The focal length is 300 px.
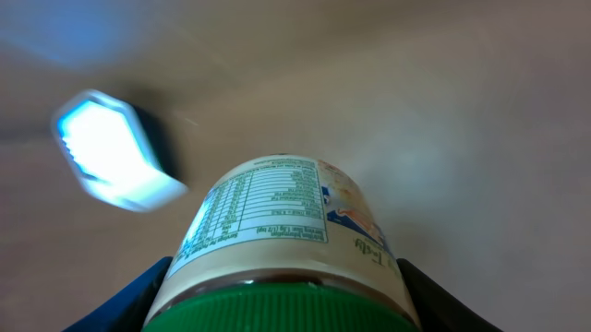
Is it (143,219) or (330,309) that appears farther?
(143,219)

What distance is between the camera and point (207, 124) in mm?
404

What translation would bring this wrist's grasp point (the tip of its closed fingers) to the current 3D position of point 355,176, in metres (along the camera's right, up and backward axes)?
(0.068, 0.022, -0.227)

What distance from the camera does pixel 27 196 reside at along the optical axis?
20.36 inches

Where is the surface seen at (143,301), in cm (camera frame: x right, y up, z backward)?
(-3.3, -3.0, -6.5)

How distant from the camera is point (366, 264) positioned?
0.231ft

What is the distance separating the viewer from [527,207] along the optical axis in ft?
0.862

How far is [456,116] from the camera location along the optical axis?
29.6cm

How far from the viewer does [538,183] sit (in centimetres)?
26.2

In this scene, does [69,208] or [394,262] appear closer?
[394,262]

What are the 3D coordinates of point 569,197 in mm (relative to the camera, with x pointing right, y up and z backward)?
(237, -28, -254)

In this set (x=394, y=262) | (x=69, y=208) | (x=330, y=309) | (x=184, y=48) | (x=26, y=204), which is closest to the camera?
(x=330, y=309)

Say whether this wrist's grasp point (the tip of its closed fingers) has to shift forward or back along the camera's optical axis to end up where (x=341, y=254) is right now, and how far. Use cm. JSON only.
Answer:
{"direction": "back", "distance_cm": 2.5}

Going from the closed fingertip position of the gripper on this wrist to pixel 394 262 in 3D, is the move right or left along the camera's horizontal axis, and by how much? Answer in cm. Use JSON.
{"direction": "right", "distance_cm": 2.8}

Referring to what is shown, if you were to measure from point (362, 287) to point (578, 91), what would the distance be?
0.324 meters

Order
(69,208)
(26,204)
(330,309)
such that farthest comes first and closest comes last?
1. (26,204)
2. (69,208)
3. (330,309)

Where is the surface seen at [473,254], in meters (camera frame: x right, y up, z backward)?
(0.165, -0.082, -0.271)

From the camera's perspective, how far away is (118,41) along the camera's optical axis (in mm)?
307

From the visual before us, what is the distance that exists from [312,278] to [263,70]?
35.2 centimetres

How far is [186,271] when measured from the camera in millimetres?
70

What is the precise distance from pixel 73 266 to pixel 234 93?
1.179 ft

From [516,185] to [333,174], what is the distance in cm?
25.3

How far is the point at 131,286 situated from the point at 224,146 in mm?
325

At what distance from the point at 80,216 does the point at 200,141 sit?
242 mm

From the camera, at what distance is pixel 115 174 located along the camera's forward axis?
356 mm

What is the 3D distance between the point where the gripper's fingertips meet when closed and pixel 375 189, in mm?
233

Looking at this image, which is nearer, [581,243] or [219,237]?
[219,237]
